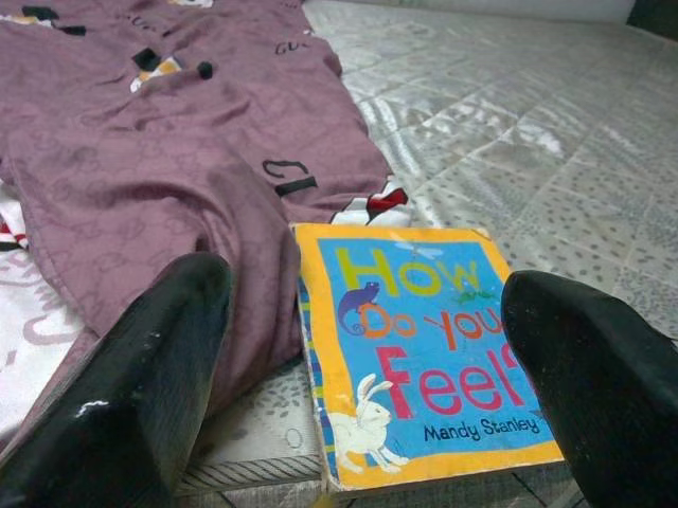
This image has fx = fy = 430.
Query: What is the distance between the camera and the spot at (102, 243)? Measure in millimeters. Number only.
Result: 194
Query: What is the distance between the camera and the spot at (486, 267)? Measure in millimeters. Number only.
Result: 322
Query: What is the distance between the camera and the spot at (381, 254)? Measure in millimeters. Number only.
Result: 309
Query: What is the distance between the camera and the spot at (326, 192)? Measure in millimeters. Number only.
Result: 353
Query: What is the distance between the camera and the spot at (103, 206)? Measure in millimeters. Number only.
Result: 208
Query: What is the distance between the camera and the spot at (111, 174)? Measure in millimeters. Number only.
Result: 221
